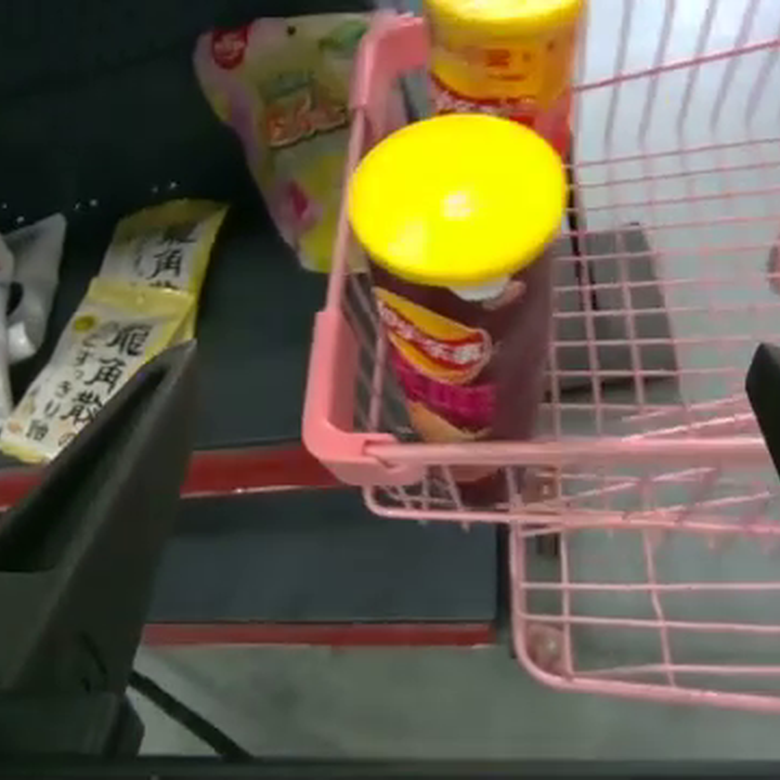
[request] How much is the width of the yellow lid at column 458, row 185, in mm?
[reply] 65
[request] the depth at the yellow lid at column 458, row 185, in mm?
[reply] 212
